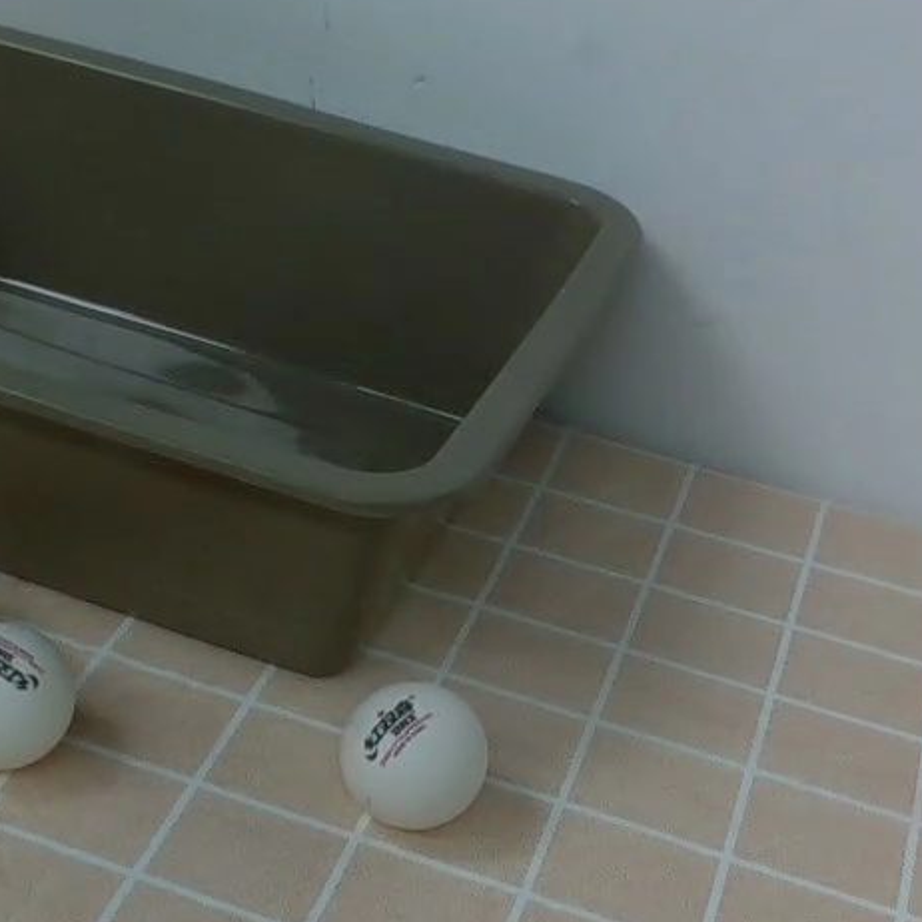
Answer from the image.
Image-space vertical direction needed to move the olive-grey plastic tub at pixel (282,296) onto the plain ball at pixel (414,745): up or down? Down.
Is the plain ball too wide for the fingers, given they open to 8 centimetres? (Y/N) N.
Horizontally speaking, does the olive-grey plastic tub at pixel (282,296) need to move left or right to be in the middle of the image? Right.
